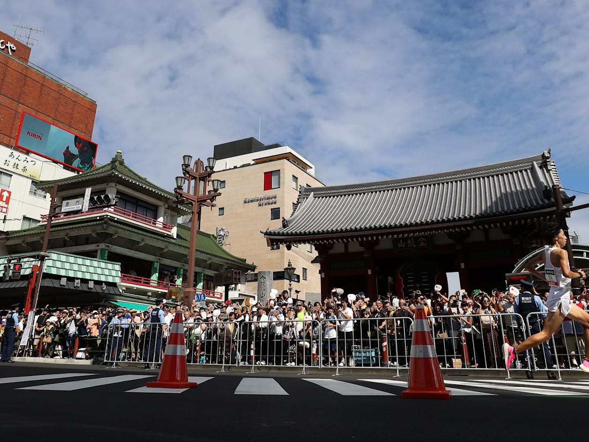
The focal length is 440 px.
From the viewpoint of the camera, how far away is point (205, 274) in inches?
1593

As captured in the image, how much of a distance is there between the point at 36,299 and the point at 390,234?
1665cm

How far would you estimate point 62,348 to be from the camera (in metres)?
19.9

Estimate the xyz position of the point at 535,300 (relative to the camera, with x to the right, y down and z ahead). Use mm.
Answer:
(5185, 1704, 9271)

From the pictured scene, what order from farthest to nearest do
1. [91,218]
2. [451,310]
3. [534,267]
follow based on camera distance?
1. [91,218]
2. [451,310]
3. [534,267]

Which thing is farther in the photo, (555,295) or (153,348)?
(153,348)

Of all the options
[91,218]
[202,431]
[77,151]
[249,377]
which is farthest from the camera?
[77,151]

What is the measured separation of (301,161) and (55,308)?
35.6 meters

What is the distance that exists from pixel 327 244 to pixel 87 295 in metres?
18.4

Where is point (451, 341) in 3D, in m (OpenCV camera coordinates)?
(3.58, 2.74, 9.86)

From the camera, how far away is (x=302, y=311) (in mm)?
12805

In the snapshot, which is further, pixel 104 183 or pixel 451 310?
pixel 104 183

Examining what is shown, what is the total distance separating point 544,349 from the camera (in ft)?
27.8

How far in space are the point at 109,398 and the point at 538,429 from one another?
3609 mm

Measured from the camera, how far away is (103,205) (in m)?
33.2

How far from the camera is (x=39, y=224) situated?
1482 inches

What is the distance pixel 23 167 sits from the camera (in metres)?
38.5

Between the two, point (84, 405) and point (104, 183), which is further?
point (104, 183)

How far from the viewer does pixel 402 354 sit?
1001 centimetres

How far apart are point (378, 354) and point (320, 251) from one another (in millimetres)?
10282

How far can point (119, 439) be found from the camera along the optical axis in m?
2.43

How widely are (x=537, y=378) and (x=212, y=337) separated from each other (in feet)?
27.2

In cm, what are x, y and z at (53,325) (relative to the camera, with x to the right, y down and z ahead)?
(-1066, 464, 2015)
